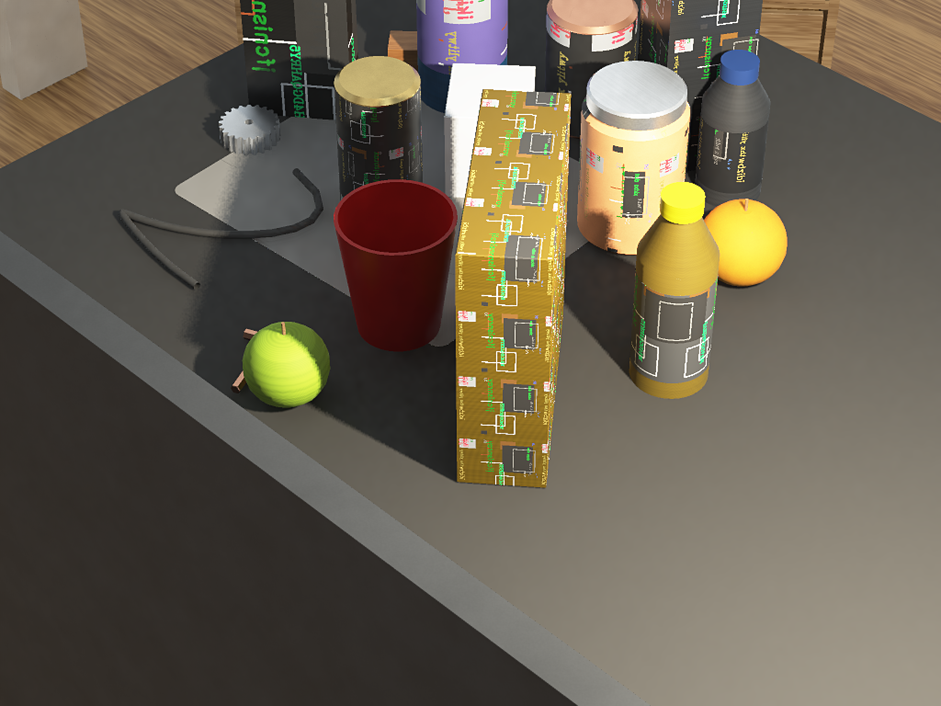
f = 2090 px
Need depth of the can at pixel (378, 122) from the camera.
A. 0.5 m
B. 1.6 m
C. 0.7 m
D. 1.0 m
B.
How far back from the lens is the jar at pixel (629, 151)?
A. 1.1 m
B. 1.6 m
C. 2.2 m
B.
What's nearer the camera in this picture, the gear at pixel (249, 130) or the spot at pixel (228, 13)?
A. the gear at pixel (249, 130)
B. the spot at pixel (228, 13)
A.
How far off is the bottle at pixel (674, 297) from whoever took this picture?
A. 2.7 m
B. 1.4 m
B.
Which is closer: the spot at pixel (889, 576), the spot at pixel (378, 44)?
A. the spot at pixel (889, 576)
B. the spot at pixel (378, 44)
A.
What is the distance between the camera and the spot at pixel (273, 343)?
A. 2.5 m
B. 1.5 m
B.
